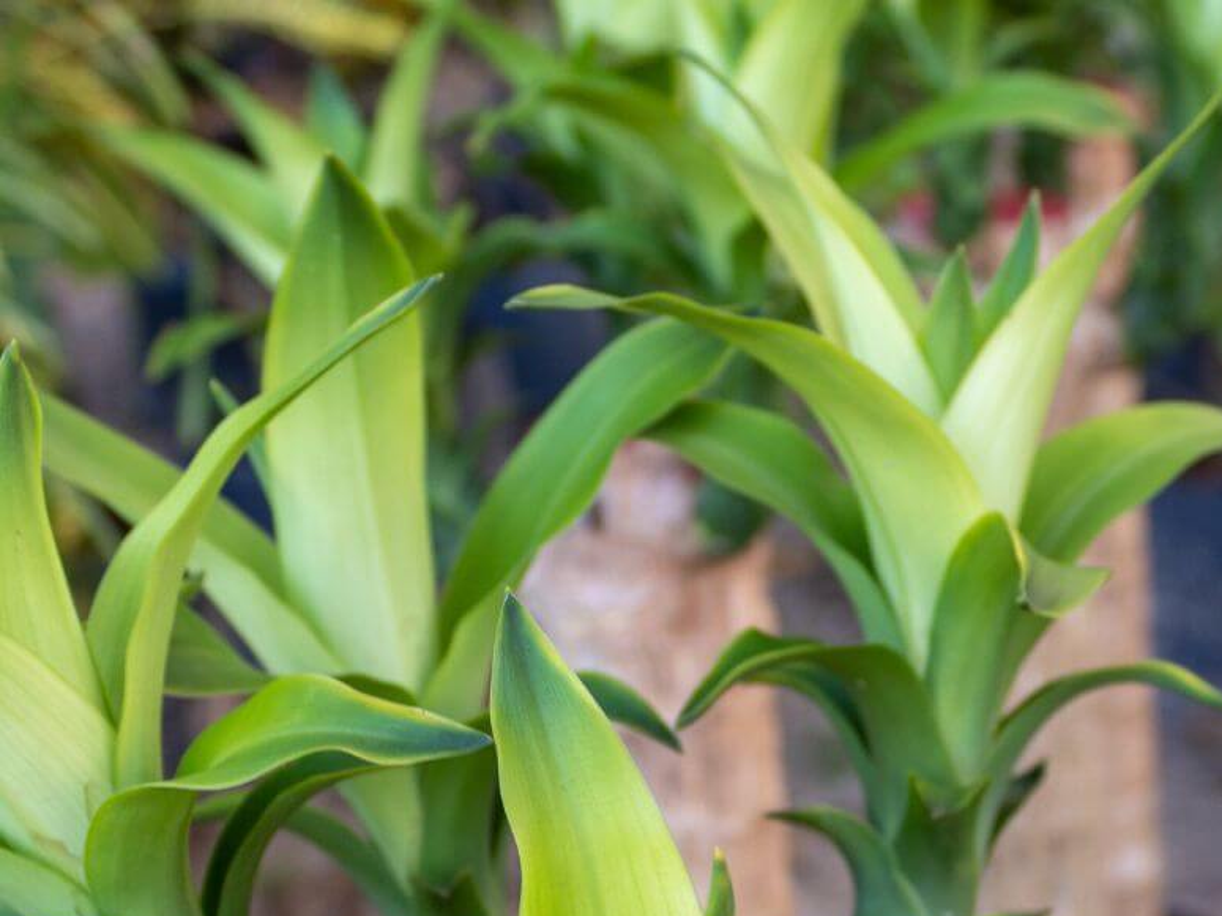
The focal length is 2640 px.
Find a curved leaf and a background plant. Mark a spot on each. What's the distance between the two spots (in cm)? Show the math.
Curved leaf: pixel (169, 549), depth ≈ 59.5 cm
Background plant: pixel (931, 530), depth ≈ 70.2 cm
Offset across the image ≈ 17.2 cm
Depth offset = 70.2 - 59.5 = 10.7 cm
Distance = sqrt(offset across the image^2 + depth offset^2) = sqrt(17.2^2 + 10.7^2) = 20.3 cm
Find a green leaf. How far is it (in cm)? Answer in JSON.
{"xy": [350, 442], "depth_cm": 67.2}
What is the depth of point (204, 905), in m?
0.650
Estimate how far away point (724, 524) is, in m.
0.967
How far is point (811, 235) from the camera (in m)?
0.719
